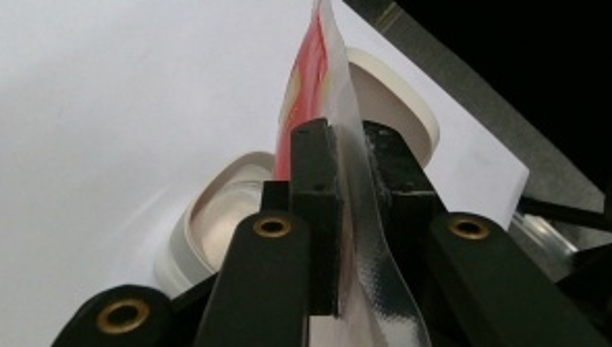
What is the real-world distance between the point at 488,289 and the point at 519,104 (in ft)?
4.282

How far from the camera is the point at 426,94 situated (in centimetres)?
46.1

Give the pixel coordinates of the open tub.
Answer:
(218, 225)

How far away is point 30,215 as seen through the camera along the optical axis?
0.278 m

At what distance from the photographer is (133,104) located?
1.093 feet

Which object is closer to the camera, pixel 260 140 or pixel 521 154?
pixel 260 140

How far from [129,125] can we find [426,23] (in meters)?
1.075

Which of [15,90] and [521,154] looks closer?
[15,90]

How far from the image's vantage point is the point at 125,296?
6.3 cm

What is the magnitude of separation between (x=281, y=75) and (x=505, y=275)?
356mm

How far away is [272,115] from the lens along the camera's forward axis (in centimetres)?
38.2

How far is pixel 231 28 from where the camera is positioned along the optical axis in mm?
398

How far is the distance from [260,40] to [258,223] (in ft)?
1.163

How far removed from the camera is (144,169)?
31.9 cm

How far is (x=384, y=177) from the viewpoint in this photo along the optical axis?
88mm

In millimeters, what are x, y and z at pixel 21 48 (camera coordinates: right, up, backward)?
(-204, 89, -313)

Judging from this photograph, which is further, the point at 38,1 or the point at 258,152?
the point at 38,1

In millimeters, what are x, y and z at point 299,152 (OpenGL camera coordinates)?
(-1, 5, -97)
